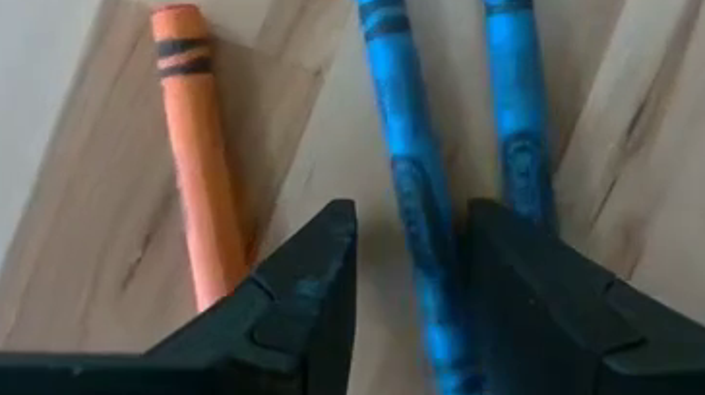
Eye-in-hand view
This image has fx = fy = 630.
Q: With the camera looking straight north, which compass direction, east or west, leads from the orange crayon at <179, 28> toward the blue crayon at <421, 186>?
A: west
B: east
A: B
Q: Which direction, right or left, in the camera's frame, would you tell someone to slide the orange crayon at <179, 28> so it sits level with the gripper side to side?
A: left
B: right
A: B
